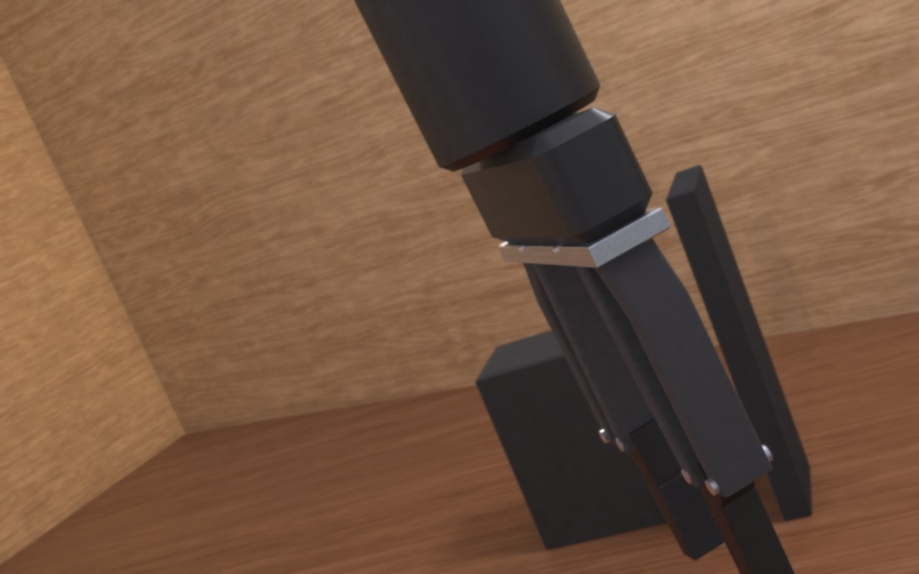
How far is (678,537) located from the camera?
37.2cm

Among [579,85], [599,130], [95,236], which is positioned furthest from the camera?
[95,236]

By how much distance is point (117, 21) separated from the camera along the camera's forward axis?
353.5cm

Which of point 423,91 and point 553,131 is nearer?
point 553,131

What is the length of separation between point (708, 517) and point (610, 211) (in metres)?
0.128

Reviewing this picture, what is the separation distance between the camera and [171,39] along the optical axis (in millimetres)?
3448

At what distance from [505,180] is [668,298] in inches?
2.32

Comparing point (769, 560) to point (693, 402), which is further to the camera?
point (769, 560)

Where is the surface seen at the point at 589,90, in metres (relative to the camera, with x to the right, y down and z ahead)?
(0.035, -0.054, 0.312)

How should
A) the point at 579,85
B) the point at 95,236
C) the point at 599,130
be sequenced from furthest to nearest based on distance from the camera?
the point at 95,236 > the point at 579,85 > the point at 599,130

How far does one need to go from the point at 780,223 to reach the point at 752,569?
8.085 ft

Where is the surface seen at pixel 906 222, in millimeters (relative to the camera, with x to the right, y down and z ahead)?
(987, -143, 2527)

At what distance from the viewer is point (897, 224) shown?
2540 millimetres

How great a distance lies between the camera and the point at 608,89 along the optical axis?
2771 mm

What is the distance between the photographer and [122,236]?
3.933m

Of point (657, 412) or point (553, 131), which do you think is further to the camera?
point (657, 412)

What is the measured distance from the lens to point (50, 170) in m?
3.955

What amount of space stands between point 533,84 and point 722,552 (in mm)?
1778

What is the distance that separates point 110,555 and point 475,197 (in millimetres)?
3119

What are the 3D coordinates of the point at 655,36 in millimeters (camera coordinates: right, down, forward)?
(454, -581, 2657)

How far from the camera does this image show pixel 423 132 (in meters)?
0.322

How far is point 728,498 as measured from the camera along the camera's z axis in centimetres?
31.3

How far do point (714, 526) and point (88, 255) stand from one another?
390.0 centimetres
